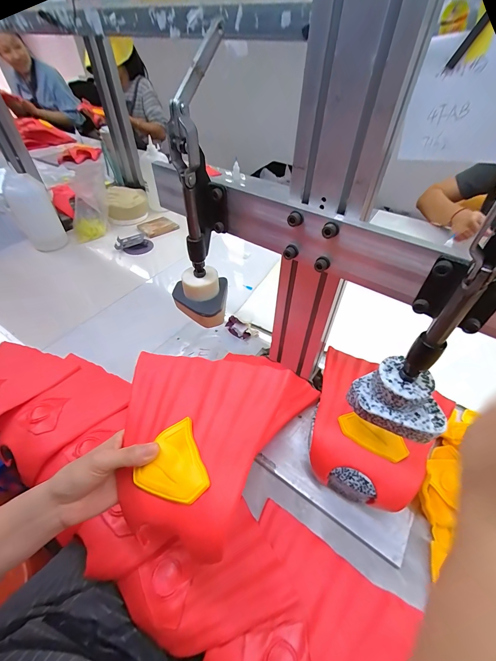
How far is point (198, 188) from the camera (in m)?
0.290
